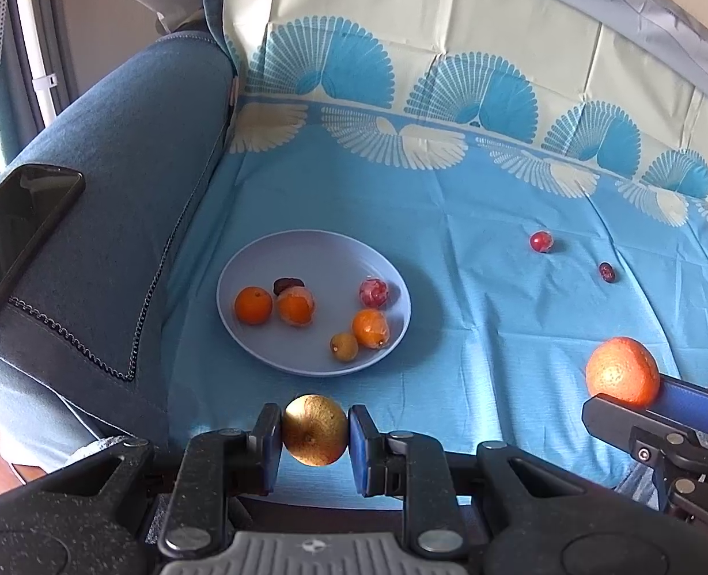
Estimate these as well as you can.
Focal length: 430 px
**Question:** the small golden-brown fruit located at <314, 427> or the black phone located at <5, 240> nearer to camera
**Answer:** small golden-brown fruit

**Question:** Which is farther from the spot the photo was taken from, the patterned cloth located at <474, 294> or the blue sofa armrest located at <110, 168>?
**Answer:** patterned cloth

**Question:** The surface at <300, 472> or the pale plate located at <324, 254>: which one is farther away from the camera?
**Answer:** pale plate located at <324, 254>

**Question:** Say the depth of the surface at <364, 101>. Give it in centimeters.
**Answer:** 74.2

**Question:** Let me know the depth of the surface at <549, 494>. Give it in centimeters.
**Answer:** 7.7

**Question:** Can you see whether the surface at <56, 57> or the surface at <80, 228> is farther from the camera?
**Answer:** surface at <56, 57>

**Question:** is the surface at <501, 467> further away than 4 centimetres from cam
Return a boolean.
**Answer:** true

